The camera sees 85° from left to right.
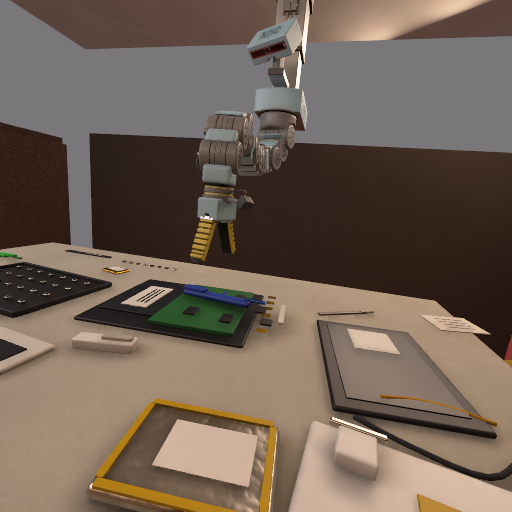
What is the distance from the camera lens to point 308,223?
7.286ft

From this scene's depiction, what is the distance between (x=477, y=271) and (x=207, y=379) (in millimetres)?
2299

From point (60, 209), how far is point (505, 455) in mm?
2868

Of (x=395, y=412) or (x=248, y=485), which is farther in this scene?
(x=395, y=412)

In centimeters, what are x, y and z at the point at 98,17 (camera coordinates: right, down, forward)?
(-116.0, -175.6, 205.3)

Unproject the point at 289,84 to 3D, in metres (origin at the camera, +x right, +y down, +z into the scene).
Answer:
(0.149, -0.762, 1.239)

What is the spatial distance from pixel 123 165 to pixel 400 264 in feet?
8.17

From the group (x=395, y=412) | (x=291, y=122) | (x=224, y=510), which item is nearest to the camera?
(x=224, y=510)

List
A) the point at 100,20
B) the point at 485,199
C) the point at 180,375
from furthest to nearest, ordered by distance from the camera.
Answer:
the point at 100,20
the point at 485,199
the point at 180,375

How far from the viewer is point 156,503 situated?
22.6cm

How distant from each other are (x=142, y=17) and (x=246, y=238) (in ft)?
5.80

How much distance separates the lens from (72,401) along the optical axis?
34.3cm

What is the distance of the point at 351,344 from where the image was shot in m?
0.53

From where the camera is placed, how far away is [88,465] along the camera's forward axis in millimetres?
267

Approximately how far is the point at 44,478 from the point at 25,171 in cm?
246.6

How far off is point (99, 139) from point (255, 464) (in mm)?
2953

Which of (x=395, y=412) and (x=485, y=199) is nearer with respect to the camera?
(x=395, y=412)

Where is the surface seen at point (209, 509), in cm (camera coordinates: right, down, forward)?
(-3.7, 20.3, 22.3)

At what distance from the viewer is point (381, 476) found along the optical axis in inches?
10.65

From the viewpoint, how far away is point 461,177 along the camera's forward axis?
1.92 m

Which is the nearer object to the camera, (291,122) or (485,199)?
(291,122)

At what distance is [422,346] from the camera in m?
0.57

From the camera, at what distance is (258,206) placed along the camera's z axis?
2.29 m
